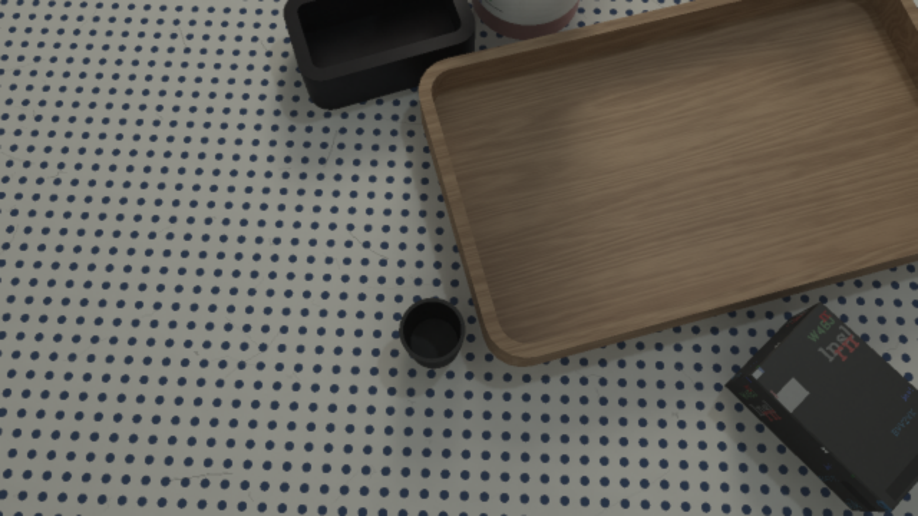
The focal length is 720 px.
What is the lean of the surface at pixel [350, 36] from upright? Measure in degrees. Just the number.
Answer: 90
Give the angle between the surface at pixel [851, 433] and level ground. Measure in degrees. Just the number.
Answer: 0
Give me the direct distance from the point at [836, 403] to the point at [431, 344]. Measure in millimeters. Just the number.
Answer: 198
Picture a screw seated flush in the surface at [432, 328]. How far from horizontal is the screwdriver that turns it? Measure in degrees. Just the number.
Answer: 90
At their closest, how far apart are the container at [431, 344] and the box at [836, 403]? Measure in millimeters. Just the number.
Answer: 136
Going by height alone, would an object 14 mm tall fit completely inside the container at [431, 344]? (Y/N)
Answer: Y
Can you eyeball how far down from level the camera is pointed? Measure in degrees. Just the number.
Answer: 72
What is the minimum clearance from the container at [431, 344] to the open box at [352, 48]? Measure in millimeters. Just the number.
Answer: 135
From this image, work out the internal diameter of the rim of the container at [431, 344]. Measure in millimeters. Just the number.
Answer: 29
